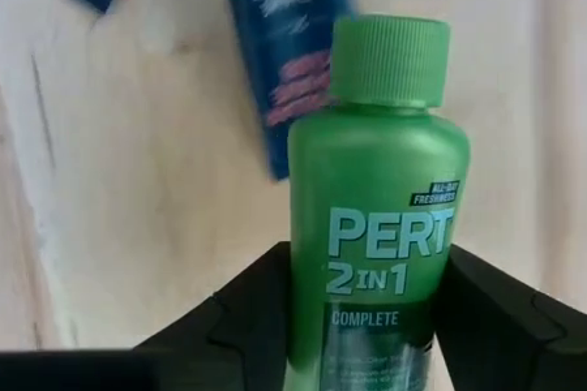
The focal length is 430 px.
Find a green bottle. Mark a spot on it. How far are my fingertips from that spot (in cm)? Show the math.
Where the fingertips would meet: at (369, 264), depth ≈ 10.9 cm
Green bottle: at (376, 209), depth ≈ 8.2 cm
Forward = object depth − fingertip depth = 8.2 − 10.9 = -2.7 cm
Right of the fingertips ≈ -0.1 cm
Down from the fingertips ≈ -1.5 cm
Straight-line distance = √(forward² + right² + down²) = √((-2.7)² + (-0.1)² + (-1.5)²) = 3.1 cm
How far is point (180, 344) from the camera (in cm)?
5.8
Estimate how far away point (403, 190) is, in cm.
8.1
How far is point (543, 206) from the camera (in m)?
0.157
